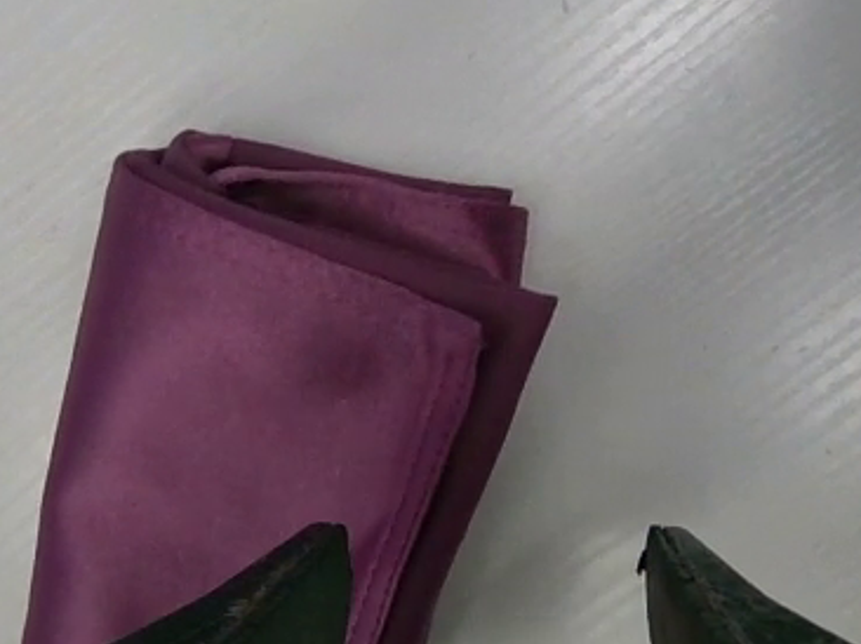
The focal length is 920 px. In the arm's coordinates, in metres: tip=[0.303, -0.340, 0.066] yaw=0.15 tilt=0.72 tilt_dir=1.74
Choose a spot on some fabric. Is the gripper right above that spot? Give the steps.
Fabric: at (314, 332)
Going straight down, the gripper lands at: (509, 475)
Gap right in the image ≈ -0.035 m
Gap up in the image ≈ 0.033 m
Image right, in the arm's axes = (cos(yaw), sin(yaw)) = (cos(0.15), sin(0.15)) = (0.989, 0.149)
Image up, in the arm's axes = (-sin(yaw), cos(yaw)) = (-0.149, 0.989)
Move = gap right * image right + gap up * image up = -0.035 * (0.989, 0.149) + 0.033 * (-0.149, 0.989) = (-0.040, 0.027) m
Target = tip + move = (0.303, -0.340) + (-0.040, 0.027) = (0.263, -0.313) m
Length of the move = sqrt((-0.040)^2 + 0.027^2) = 0.048 m
Lined up (within 0.02 m)? 0.048 >= 0.02, so no
